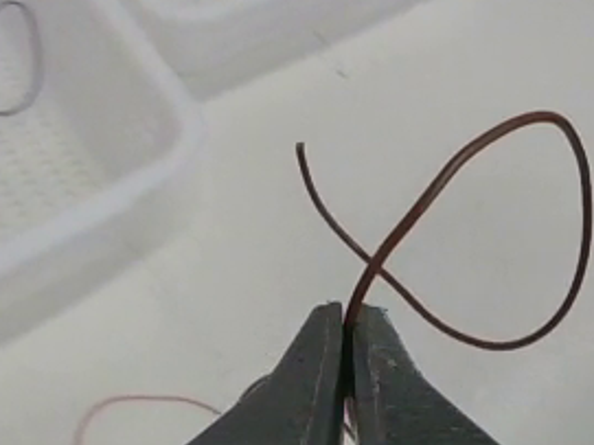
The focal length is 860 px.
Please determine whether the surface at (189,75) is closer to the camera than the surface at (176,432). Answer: no
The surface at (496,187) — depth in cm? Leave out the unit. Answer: 63.1
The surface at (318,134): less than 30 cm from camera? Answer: no
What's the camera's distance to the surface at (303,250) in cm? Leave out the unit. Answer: 58.2
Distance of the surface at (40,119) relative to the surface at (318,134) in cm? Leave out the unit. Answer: 19.6
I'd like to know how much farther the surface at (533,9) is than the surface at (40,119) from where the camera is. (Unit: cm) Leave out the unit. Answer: 14.4
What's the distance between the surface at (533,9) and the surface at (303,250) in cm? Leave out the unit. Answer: 33.1
